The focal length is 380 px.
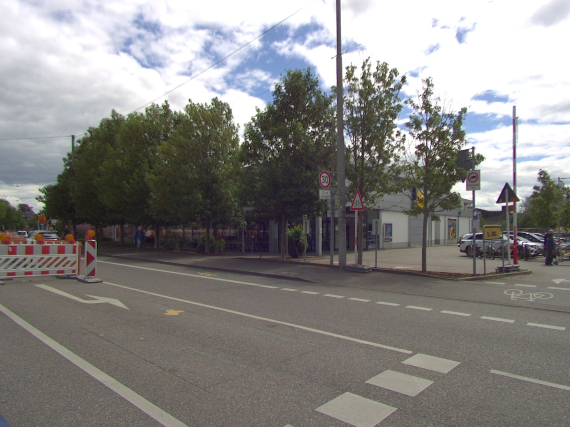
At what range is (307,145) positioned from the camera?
1527 cm

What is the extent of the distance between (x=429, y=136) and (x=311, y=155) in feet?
15.7

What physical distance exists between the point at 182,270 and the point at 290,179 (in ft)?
19.5

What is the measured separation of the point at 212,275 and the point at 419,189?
8.06m

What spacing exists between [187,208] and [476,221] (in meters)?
48.7

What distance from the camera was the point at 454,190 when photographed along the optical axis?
38.7ft

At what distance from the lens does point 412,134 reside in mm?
12820

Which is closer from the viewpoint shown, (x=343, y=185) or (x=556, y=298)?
(x=556, y=298)

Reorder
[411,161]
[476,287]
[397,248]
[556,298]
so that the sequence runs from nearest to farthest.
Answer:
[556,298] → [476,287] → [411,161] → [397,248]

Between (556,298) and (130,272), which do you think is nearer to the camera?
(556,298)

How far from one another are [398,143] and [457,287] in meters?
6.60

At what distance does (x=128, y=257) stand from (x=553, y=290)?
2047 centimetres

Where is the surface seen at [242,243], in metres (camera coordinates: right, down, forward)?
(-3.14, 2.20, 28.58)

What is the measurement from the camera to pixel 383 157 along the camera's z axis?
562 inches

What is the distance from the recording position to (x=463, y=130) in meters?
12.0

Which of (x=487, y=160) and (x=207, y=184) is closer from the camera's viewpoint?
(x=487, y=160)

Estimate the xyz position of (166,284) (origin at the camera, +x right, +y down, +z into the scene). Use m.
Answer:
(-3.60, 2.10, 11.60)

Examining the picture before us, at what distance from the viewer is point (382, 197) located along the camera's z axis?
649 inches

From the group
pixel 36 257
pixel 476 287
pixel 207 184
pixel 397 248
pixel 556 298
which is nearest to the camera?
pixel 556 298

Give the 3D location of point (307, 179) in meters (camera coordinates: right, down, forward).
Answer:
(0.89, -1.31, 15.15)

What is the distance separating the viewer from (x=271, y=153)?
53.4ft

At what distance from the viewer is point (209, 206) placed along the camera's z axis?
67.7 ft

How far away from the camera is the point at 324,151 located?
652 inches
